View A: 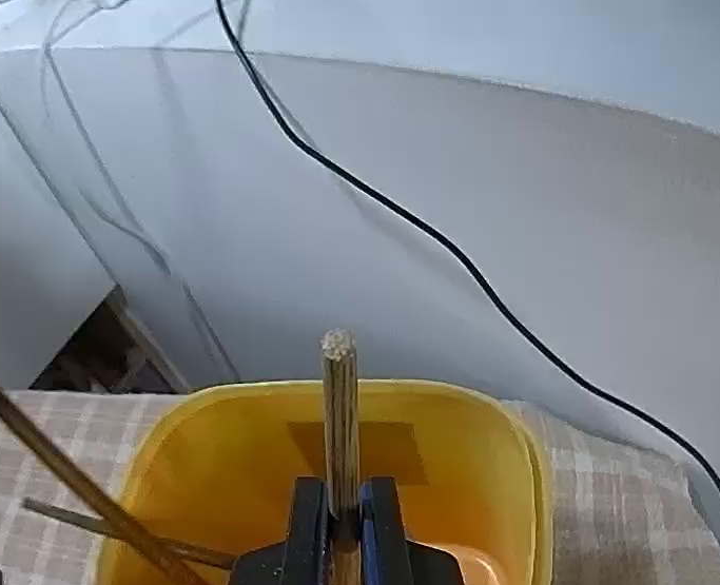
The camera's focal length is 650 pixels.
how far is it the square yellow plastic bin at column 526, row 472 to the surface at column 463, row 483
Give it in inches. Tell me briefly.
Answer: I get 2.3 in.
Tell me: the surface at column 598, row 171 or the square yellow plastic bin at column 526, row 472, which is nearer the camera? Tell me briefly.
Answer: The closer one is the square yellow plastic bin at column 526, row 472.
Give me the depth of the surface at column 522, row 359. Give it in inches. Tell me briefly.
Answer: Roughly 14.7 in from the viewpoint.
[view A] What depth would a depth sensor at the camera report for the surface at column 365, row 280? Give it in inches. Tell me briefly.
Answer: Looks like 16.1 in.
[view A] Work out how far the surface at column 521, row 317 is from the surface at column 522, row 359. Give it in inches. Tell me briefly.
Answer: Somewhere around 1.9 in.
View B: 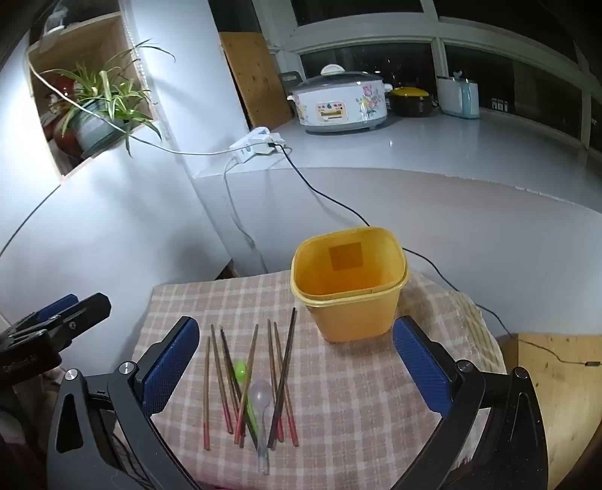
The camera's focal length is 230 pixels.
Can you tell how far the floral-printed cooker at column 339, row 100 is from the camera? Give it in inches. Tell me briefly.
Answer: The depth is 18.4 in.
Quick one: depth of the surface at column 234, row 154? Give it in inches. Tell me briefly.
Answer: 20.7 in.
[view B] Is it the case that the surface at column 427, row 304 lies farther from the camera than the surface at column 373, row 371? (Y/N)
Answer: Y.
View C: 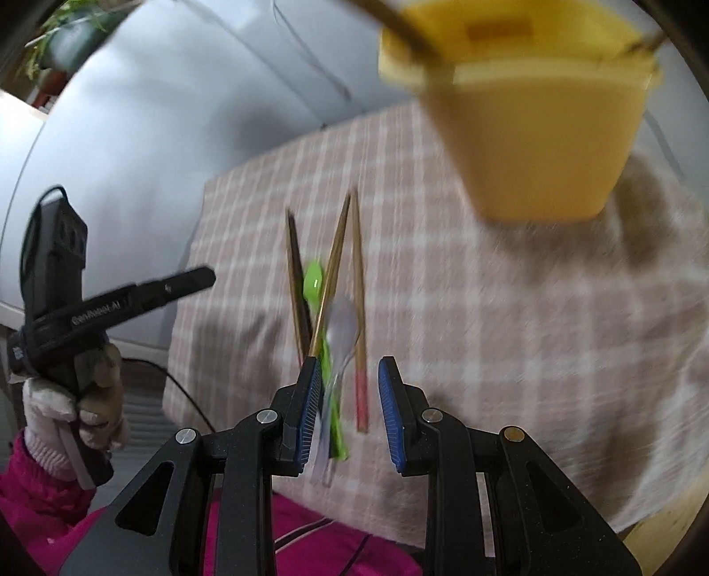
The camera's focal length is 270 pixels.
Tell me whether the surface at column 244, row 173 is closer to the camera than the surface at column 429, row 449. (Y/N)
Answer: N.
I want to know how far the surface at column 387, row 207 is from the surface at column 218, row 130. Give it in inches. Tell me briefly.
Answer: They're about 15.4 in apart.
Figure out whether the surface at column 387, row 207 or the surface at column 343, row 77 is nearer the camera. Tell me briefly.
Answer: The surface at column 387, row 207 is closer.
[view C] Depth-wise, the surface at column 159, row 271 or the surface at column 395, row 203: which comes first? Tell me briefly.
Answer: The closer one is the surface at column 395, row 203.
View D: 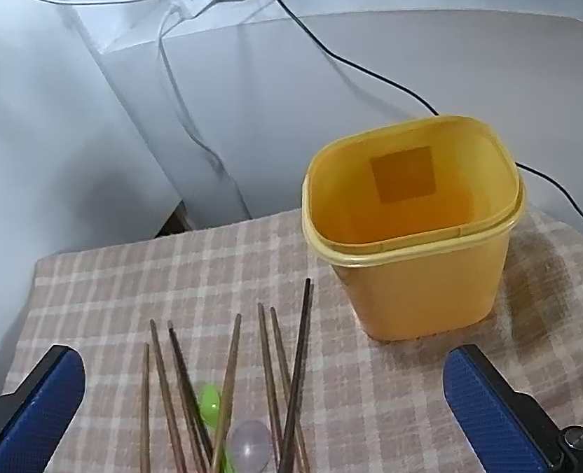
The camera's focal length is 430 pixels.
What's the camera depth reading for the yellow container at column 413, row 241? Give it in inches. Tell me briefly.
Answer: It's 9.4 in away.
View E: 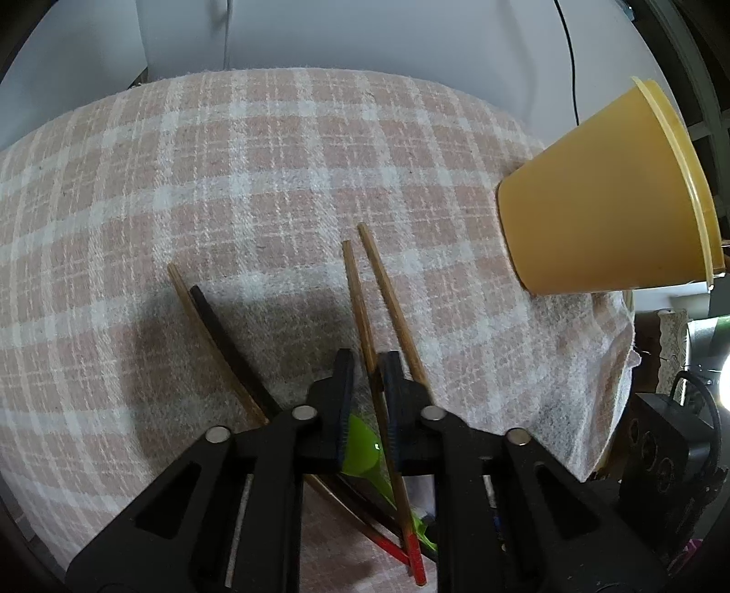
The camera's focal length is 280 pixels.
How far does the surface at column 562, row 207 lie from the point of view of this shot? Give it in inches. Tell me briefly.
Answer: That's 3.9 in.
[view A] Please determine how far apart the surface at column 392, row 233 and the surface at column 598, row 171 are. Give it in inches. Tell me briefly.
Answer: About 5.4 in, straight-line.
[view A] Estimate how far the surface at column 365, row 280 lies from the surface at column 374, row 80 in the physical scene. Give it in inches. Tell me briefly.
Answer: I get 6.3 in.
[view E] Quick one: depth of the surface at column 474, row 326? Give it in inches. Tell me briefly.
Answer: Close to 5.3 in.
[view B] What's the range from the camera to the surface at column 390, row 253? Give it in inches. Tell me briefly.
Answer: Around 12.0 in.
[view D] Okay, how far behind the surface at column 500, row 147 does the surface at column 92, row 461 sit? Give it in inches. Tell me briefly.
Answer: Roughly 2.9 in farther from the camera.
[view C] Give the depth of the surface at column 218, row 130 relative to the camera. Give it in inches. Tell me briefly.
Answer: The camera is 15.5 in from the surface at column 218, row 130.
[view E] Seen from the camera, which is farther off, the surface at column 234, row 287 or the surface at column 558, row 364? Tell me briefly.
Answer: The surface at column 558, row 364, I'd say.
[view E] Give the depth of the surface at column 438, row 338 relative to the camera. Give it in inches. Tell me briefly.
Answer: Depth: 4.9 in.
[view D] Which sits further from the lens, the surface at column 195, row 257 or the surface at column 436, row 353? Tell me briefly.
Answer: Farther: the surface at column 195, row 257
